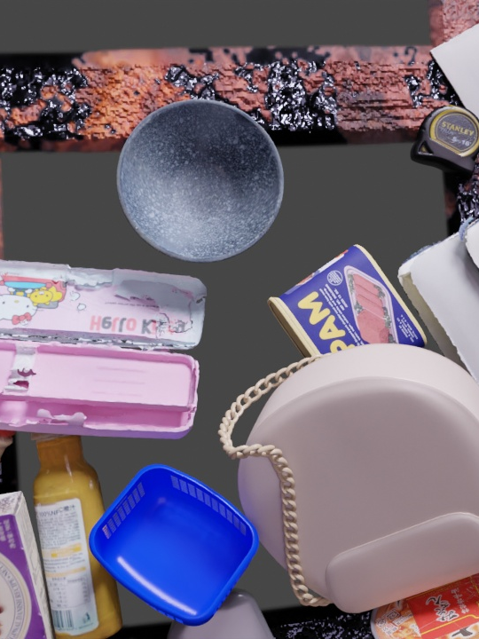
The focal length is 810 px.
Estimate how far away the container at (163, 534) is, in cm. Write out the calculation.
Endpoints: (116, 499), (234, 587)
Physical size ≈ 11.7 cm
Apparent size = √((234 − 116)² + (587 − 499)²) = 147 px
Distance from the camera = focal length × physical size / apparent size = 810 × 11.7 / 147 = 64.5 cm
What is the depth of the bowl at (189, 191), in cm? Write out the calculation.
Endpoints: (116, 180), (284, 180)
Physical size ≈ 14.5 cm
Apparent size = 284 − 116 = 168 px
Distance from the camera = focal length × physical size / apparent size = 810 × 14.5 / 168 = 69.9 cm
